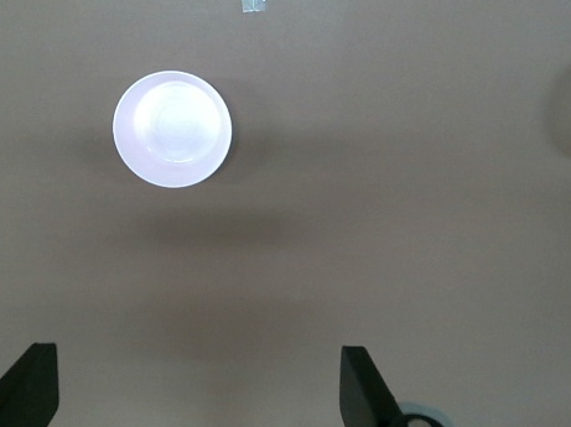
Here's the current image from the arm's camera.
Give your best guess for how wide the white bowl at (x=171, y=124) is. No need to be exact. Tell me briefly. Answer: The white bowl at (x=171, y=124): about 0.12 m.
